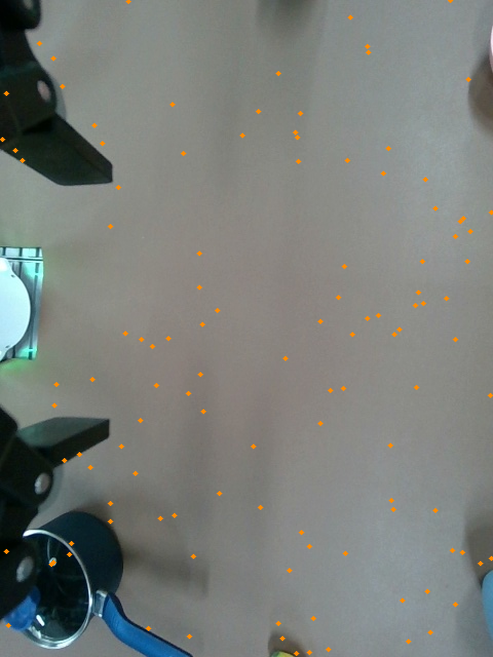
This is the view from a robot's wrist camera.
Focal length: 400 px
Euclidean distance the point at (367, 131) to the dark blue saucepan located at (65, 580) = 79 cm
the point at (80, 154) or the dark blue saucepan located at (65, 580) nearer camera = The point at (80, 154)
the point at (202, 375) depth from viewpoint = 59 cm
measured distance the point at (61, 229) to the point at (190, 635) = 68 cm
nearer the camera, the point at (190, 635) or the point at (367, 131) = The point at (367, 131)
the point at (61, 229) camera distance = 68 cm
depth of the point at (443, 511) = 49 cm
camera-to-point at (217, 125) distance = 59 cm
